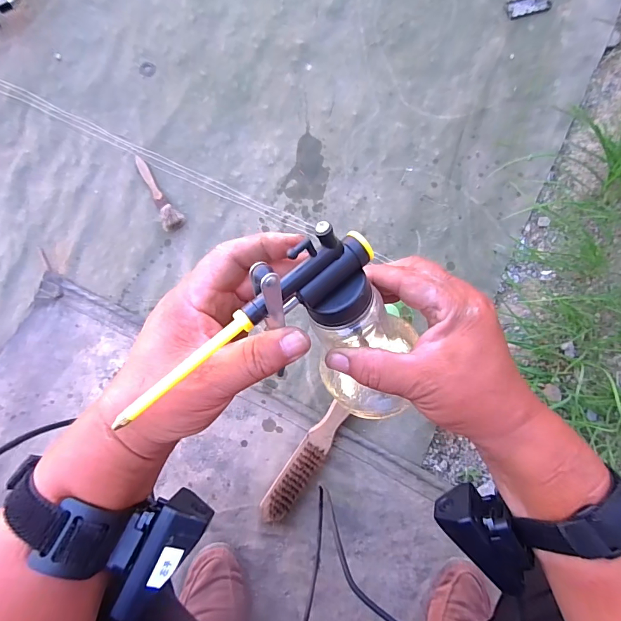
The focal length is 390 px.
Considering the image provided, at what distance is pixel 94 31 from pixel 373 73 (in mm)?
520

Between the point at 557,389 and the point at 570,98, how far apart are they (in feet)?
1.72

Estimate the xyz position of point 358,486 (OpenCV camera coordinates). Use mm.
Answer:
(78, 279, 614)

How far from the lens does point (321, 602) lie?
1.986 feet

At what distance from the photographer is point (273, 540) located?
1.998ft

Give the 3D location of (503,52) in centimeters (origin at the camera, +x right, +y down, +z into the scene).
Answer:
(35.6, -47.6, 69.3)

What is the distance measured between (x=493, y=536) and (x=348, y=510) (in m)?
0.40

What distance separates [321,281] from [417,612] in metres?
0.61

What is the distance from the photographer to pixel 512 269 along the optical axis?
64.5 cm

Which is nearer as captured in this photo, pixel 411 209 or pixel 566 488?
pixel 566 488

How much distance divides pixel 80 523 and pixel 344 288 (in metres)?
0.19

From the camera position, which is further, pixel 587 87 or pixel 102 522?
pixel 587 87

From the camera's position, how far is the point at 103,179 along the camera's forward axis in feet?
2.30

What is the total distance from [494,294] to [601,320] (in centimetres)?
17.8

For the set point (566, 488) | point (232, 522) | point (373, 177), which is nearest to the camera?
point (566, 488)

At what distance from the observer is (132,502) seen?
242 millimetres

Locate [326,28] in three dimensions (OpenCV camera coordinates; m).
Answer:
(0.032, -0.527, 0.715)

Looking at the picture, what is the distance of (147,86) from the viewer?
712 millimetres

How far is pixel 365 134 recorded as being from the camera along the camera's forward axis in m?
0.69

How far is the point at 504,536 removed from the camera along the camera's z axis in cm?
24.0

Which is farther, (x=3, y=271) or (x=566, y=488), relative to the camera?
(x=3, y=271)

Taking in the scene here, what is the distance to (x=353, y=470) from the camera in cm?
61.6

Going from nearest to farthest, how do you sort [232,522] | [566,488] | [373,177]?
[566,488]
[232,522]
[373,177]
